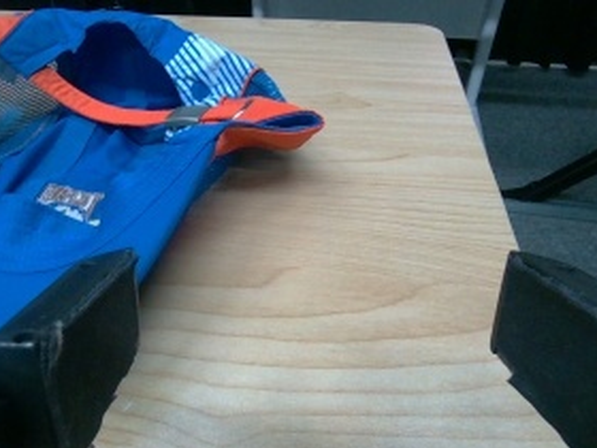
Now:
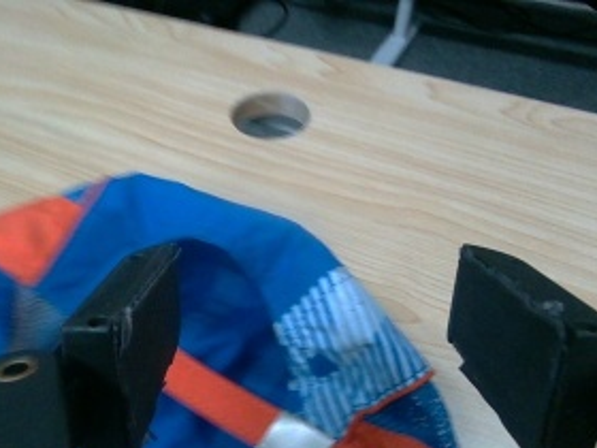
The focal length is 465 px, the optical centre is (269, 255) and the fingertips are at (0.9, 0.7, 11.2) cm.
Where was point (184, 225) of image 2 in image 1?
[95, 17]
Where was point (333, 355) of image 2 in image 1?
[203, 74]
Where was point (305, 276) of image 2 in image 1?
[180, 39]
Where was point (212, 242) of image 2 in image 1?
[115, 23]
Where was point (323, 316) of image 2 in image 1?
[193, 54]
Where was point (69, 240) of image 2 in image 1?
[15, 27]
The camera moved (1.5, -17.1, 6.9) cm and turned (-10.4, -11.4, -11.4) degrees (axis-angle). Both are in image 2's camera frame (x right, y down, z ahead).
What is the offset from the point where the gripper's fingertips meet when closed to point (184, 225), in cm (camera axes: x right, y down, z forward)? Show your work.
Same point in image 1: (95, 17)
Lens distortion: small
Corrected for the turn = (95, 17) rotated by (10.4, 11.4, 11.4) degrees = (241, -111)
Shift in y = -111 - 225 = -336 px
Pixels from centre = -111 - 255 = -366 px
Depth = (focal length · move down - pixels from centre · move ahead) / shift = (465 · (-17.1) - (-366) · 6.9) / (-336) = (-7951.5 - (-2525.4)) / (-336) = -5426.1 / (-336) = 16.1 cm
Right of the camera = (x - centre x) · depth / focal length = (184 - 269) · 16.1 / 465 = -2.9 cm
Down from the camera = (y - centre y) · depth / focal length = (225 - 255) · 16.1 / 465 = -1.0 cm
Offset = (right, down, depth) - fingertips = (-2.9, -1.0, 16.1) - (0.9, 0.7, 11.2) = (-3.8, -1.7, 4.9) cm
Would the fingertips close on that exact spot? no
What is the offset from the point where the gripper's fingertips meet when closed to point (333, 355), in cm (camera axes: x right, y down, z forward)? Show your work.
Same point in image 1: (203, 74)
Lens distortion: small
Corrected for the turn = (203, 74) rotated by (10.4, 11.4, 11.4) degrees = (343, -33)
Shift in y = -33 - 355 = -388 px
Pixels from centre = -33 - 255 = -288 px
Depth = (focal length · move down - pixels from centre · move ahead) / shift = (465 · (-17.1) - (-288) · 6.9) / (-388) = (-7951.5 - (-1987.2)) / (-388) = -5964.3 / (-388) = 15.4 cm
Right of the camera = (x - centre x) · depth / focal length = (333 - 269) · 15.4 / 465 = 2.1 cm
Down from the camera = (y - centre y) · depth / focal length = (355 - 255) · 15.4 / 465 = 3.3 cm
Offset = (right, down, depth) - fingertips = (2.1, 3.3, 15.4) - (0.9, 0.7, 11.2) = (1.2, 2.6, 4.2) cm
Would the fingertips close on that exact spot? no
